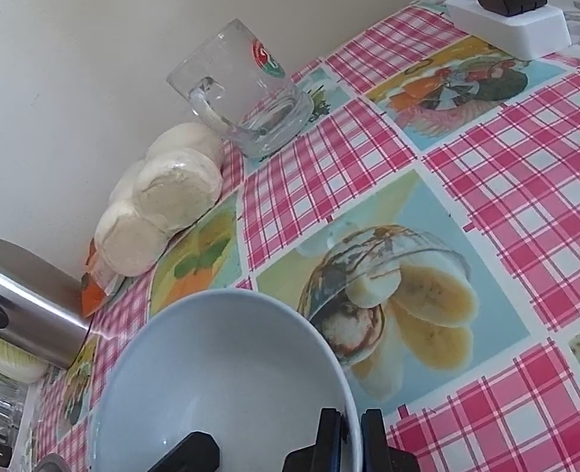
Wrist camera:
By my estimate, the spot at pixel 142,180 is three hundred fourteen millimetres from the camera.
Straight-line distance, the spot at pixel 73,305 to the spot at pixel 335,129: four hundred one millimetres.
The distance from the camera to the spot at pixel 382,359 comes out to one hundred thirty-nine millimetres.
The spot at pixel 437,182 lies at roughly one hundred seventy-seven millimetres from the camera.
Taking depth into account, the spot at pixel 142,180 and the spot at pixel 382,359 are two hundred sixty-six millimetres apart.
The estimated depth of the spot at pixel 335,129 from the camera is two hundred seventy-five millimetres.
A string stretched from the spot at pixel 437,182 to the spot at pixel 472,248 would measure forty-eight millimetres.
In this image, the depth of the spot at pixel 73,305 is roughly four hundred thirty-six millimetres.
